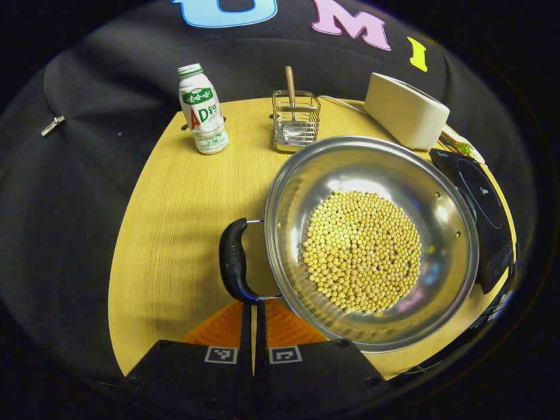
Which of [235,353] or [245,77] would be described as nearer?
[235,353]

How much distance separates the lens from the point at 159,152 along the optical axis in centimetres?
32.2

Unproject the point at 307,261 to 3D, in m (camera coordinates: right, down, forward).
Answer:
(0.031, 0.062, 0.194)

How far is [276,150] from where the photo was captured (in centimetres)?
32.2

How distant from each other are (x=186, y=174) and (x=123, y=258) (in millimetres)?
186

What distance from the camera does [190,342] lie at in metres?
0.06

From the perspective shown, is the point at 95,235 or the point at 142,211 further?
the point at 95,235

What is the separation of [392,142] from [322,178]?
0.29 m

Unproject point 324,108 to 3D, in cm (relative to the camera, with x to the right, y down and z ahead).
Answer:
(13.9, -32.6, 45.4)

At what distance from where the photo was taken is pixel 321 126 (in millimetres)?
384

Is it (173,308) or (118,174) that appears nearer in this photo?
(173,308)

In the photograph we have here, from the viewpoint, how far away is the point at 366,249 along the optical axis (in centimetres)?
20.5

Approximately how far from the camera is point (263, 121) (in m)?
0.39

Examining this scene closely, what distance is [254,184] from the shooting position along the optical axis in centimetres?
27.0

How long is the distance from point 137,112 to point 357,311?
30.82 inches

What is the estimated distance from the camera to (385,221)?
0.748ft

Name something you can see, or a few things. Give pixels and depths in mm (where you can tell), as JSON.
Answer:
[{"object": "black induction cooktop", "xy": [481, 198]}, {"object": "wire basket", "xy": [296, 119]}, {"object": "drink bottle", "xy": [202, 111], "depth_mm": 237}, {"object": "steel pot", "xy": [289, 175], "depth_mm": 182}]

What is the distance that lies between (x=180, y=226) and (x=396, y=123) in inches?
19.95
